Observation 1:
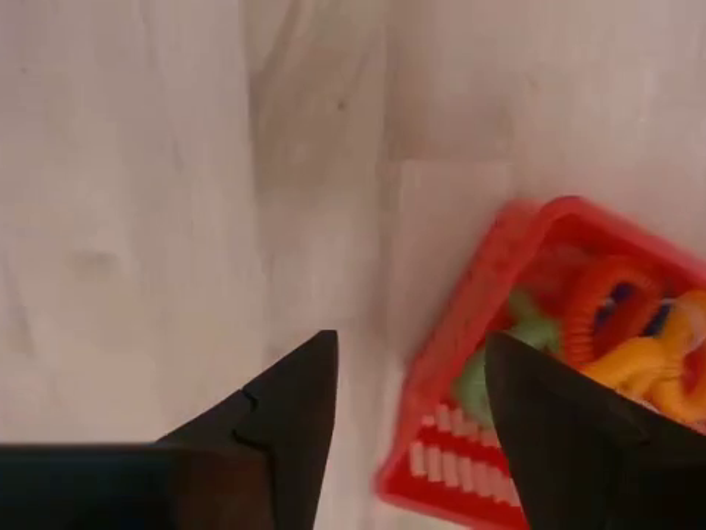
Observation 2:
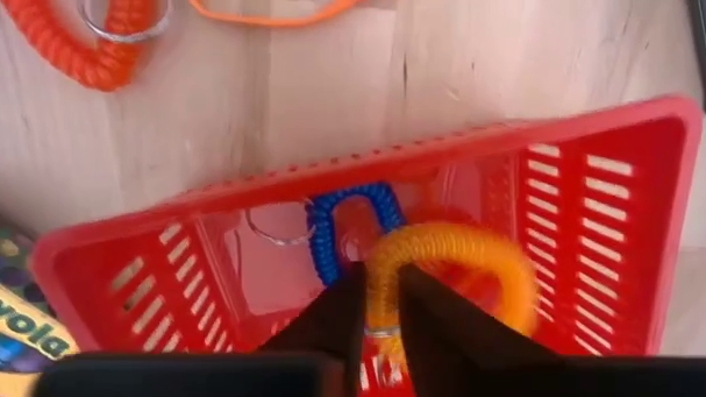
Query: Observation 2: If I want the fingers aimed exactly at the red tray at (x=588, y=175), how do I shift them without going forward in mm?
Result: Right: 62 millimetres and up: 26 millimetres
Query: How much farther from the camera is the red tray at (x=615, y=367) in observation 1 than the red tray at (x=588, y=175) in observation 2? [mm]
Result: 41 millimetres
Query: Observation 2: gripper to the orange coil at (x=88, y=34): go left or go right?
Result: Left
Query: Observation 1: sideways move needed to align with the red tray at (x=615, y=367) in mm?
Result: Right: 68 millimetres
